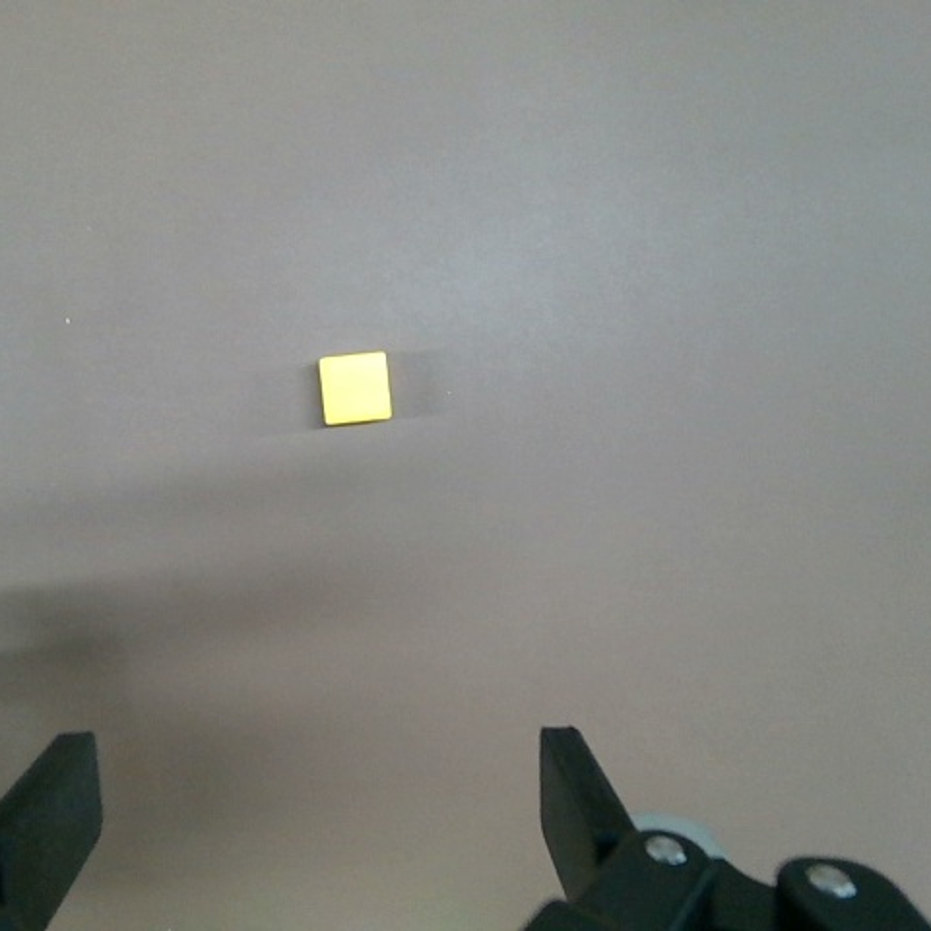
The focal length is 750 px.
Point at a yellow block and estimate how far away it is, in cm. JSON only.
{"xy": [353, 379], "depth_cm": 57.3}
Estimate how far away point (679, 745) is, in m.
0.654
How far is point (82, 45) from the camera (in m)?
0.574
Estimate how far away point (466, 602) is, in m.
0.637
